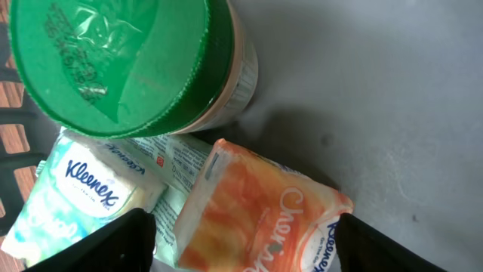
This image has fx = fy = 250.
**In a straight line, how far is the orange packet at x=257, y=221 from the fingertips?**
The gap is 8mm.

